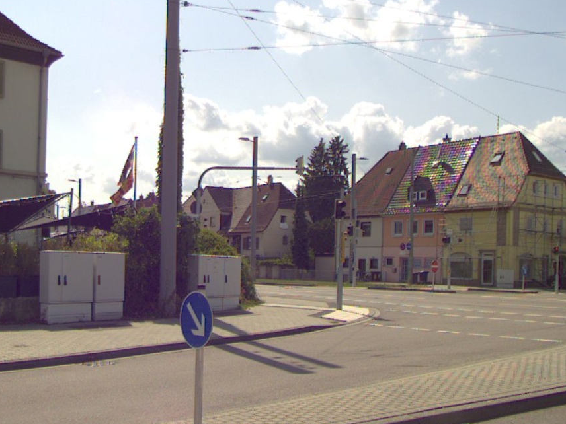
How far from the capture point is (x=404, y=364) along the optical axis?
9.00m

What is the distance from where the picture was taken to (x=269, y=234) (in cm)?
7739

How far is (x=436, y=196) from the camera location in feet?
199

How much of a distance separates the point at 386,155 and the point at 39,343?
61712 mm

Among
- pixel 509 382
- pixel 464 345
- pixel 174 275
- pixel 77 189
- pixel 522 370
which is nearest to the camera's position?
pixel 509 382

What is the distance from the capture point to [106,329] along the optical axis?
38.5ft

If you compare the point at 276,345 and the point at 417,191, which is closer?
the point at 276,345

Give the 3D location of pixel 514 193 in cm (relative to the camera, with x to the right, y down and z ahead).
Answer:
(1801, -129, 5633)

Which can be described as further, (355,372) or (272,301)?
(272,301)

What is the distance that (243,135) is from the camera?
40.2m

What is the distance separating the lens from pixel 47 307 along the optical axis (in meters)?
13.0

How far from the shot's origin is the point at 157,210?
52.7 feet

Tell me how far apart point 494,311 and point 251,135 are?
80.1ft

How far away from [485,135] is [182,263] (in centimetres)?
5024

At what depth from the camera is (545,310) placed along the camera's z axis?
19051 millimetres

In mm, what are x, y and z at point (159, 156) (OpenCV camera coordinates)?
(-3001, -1297, 15631)

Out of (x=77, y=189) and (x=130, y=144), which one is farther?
(x=77, y=189)

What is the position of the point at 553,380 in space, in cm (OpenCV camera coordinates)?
(286, 175, 756)

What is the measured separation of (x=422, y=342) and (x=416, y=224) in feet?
166

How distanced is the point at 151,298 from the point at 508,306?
10.8 m

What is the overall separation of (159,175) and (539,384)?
10.3 metres

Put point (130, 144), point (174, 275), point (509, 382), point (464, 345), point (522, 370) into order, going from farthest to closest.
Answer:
point (130, 144) → point (174, 275) → point (464, 345) → point (522, 370) → point (509, 382)

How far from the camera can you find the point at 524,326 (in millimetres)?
14661
